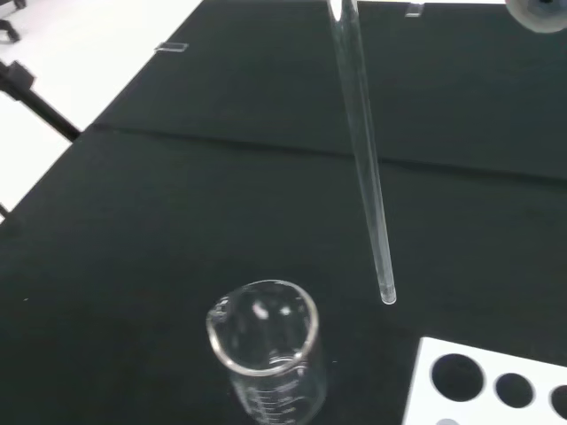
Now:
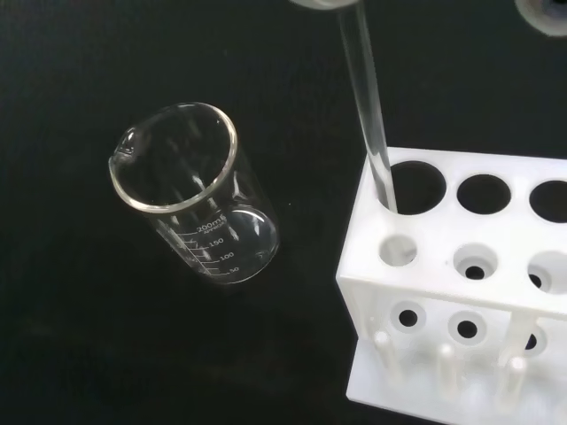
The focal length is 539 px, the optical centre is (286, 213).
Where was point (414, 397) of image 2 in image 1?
out of view
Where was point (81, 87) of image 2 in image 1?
[151, 230]
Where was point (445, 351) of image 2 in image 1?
out of view
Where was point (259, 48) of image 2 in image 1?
[308, 215]
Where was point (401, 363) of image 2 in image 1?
out of view
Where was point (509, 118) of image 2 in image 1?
[521, 306]
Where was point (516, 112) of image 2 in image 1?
[527, 301]
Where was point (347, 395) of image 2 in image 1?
out of view
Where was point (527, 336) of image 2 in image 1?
out of view
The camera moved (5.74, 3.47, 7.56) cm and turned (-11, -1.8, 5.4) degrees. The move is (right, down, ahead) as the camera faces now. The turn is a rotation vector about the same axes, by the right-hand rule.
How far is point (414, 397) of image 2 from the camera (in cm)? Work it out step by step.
In image 1: out of view, so can't triangulate
Depth ≈ 28.0 cm
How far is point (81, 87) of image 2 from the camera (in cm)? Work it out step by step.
In image 1: (151, 230)
Lens distortion: small
Without the rotation = (151, 230) rotated by (11, 1.8, -5.4) degrees = (165, 138)
Parallax in x = 165 - 81 = 84 px
Pixels from centre = 165 - 286 = -121 px
Depth = (focal length * move right - pixels from centre * move ahead) / parallax = (539 * 5.74 - (-121) * 7.56) / 84 = (3093.86 - (-914.76)) / 84 = 4008.62 / 84 = 47.7 cm
